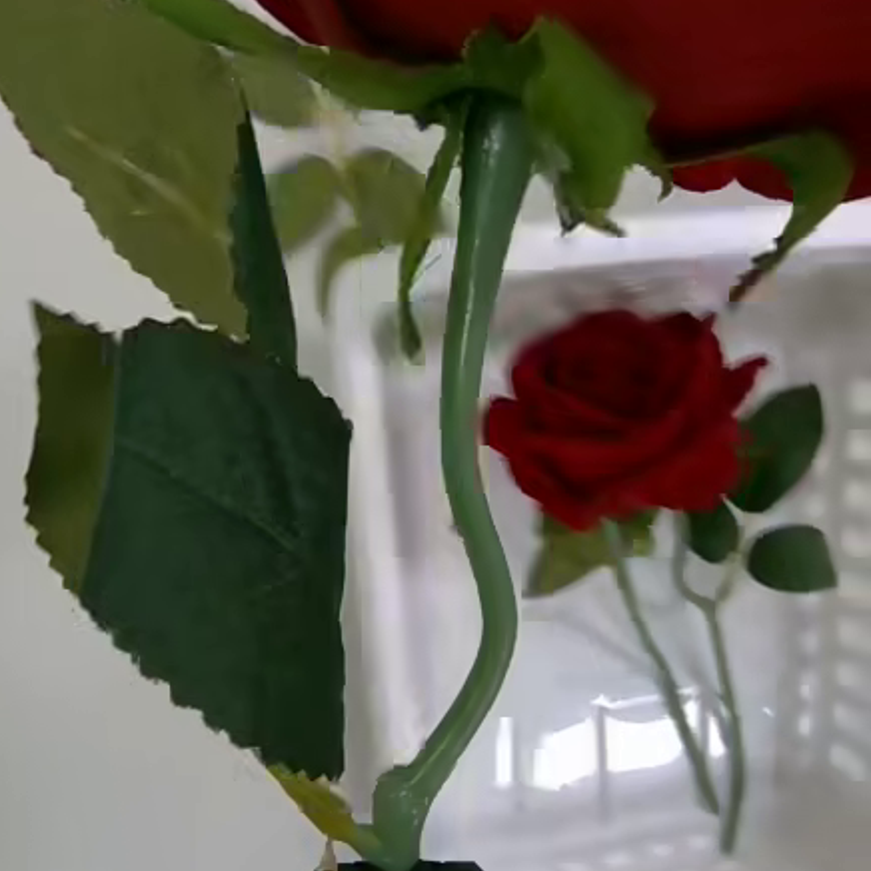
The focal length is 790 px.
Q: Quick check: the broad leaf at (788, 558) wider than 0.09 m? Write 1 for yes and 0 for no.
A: 0
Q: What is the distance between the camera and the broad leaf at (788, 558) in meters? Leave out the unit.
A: 0.411
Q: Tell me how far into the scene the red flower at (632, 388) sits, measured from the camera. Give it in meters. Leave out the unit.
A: 0.336
